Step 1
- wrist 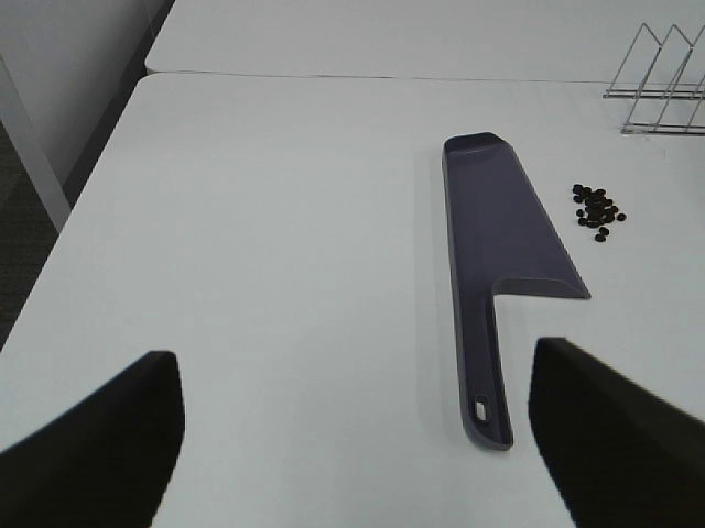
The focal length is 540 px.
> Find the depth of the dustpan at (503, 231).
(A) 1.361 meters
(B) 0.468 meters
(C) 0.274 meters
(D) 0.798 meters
(B)
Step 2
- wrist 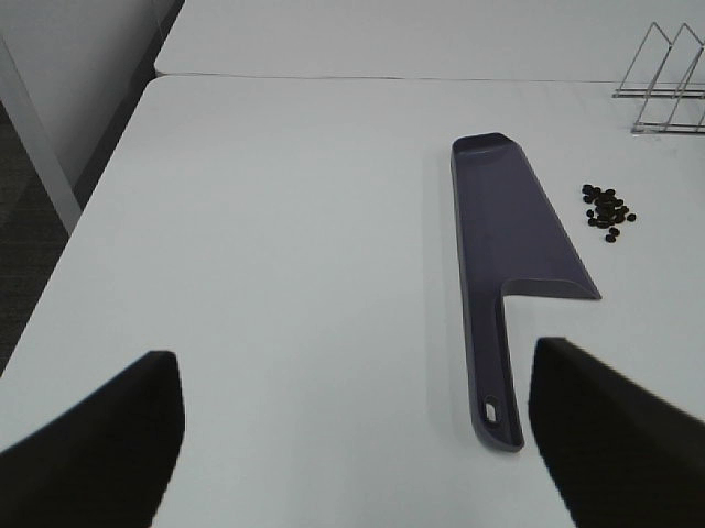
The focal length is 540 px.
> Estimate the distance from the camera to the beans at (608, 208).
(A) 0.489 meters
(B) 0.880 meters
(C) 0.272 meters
(A)
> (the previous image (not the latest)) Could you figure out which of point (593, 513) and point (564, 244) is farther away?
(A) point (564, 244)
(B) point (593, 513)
(A)
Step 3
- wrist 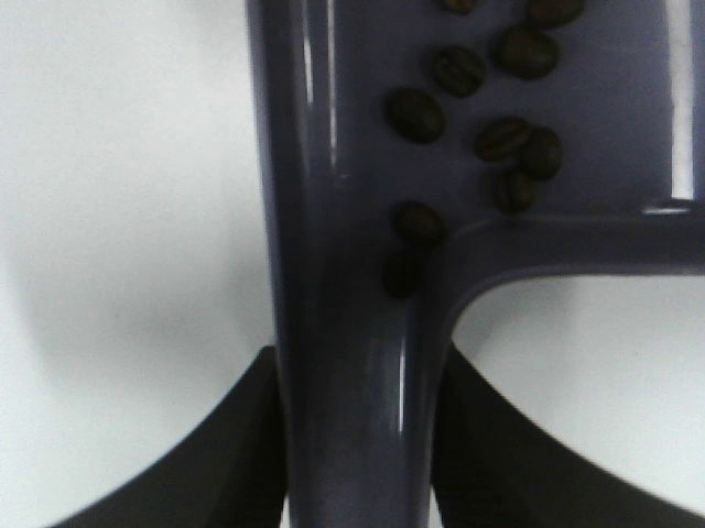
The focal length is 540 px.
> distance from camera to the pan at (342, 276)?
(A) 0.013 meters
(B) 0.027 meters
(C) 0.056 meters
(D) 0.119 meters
(D)
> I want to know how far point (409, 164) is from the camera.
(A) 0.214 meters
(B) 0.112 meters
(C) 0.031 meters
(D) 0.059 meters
(B)
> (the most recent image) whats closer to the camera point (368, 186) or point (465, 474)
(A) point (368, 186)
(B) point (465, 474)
(B)
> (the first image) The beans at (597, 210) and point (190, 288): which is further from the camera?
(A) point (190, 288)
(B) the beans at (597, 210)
(B)
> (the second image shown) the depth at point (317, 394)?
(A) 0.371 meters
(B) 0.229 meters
(A)
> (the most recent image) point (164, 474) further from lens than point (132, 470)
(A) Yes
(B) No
(B)
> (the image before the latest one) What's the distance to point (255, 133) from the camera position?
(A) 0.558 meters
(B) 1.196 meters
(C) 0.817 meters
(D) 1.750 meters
(A)
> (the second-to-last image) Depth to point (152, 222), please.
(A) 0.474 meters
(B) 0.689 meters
(A)
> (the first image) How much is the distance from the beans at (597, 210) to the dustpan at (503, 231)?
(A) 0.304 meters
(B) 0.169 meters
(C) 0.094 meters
(C)
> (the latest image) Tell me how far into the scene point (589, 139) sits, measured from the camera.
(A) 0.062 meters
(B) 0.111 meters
(B)
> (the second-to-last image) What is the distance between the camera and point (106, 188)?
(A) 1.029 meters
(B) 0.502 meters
(B)
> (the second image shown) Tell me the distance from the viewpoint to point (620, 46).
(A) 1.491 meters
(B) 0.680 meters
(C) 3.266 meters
(B)
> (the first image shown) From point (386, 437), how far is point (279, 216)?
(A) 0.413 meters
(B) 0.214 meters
(B)
